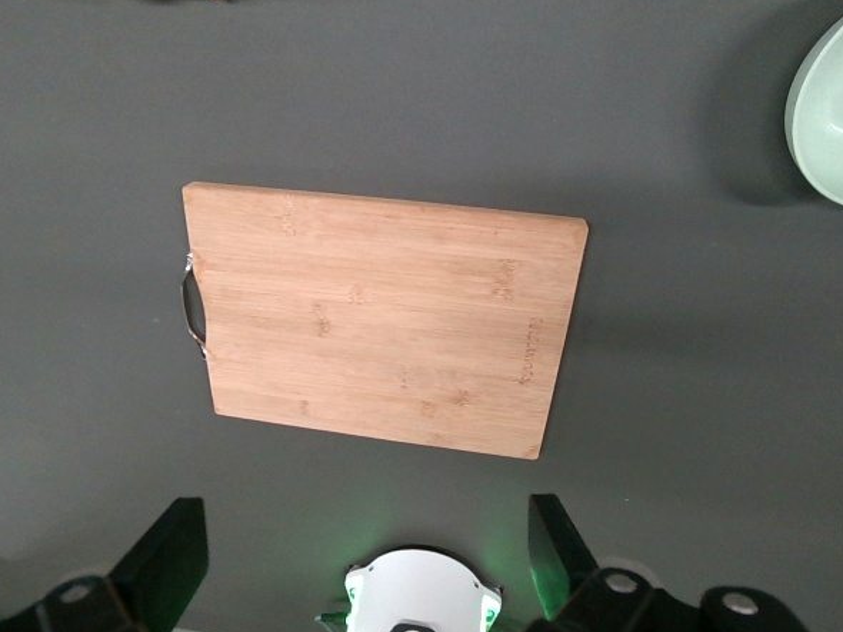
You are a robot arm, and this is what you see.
Is the wooden cutting board seen at (x=389, y=319) less than 20 cm from where the fingers end? True or false? False
